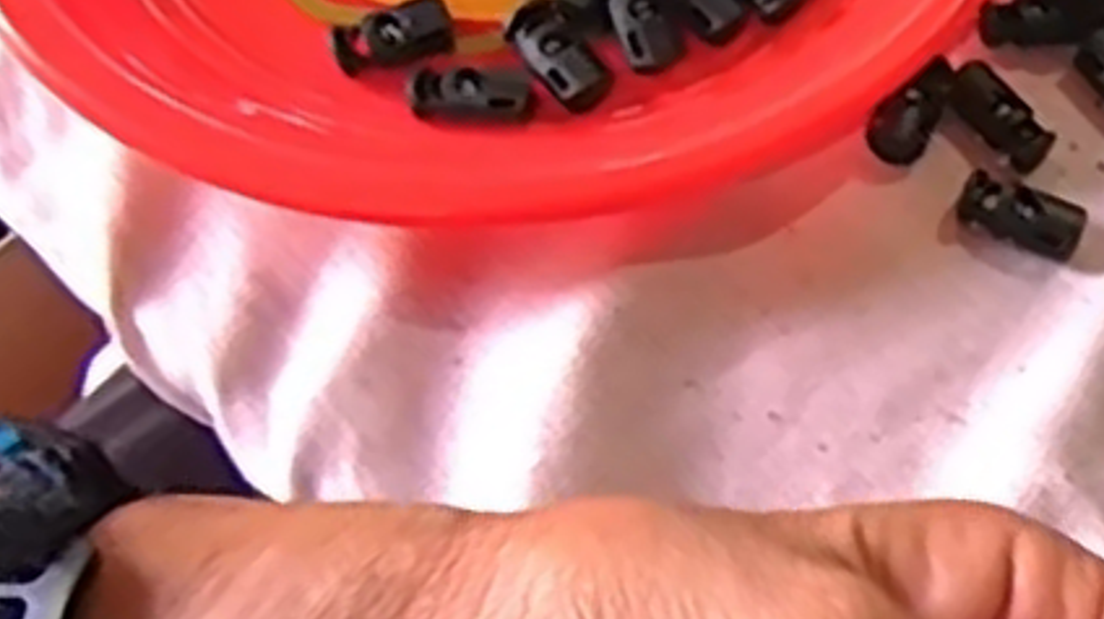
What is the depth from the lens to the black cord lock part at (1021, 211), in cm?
34.4
